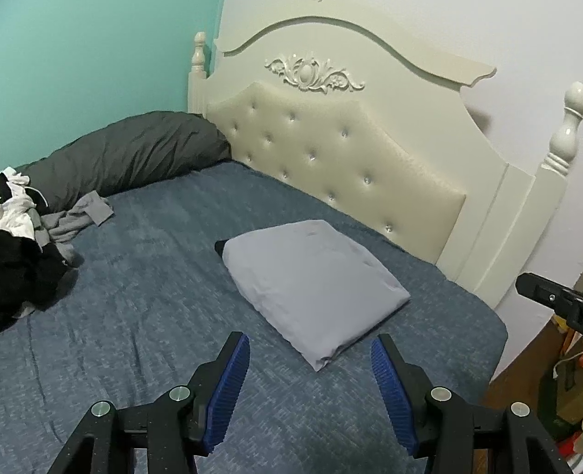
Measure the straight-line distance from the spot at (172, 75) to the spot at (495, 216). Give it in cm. 137.9 cm or so.
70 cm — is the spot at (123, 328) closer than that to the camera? yes
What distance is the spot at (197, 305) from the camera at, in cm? Maybe 51.9 cm.
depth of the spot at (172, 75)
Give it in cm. It's 108.3 cm away.
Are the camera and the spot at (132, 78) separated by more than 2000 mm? no
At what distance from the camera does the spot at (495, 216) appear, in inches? It's 19.6 in away.
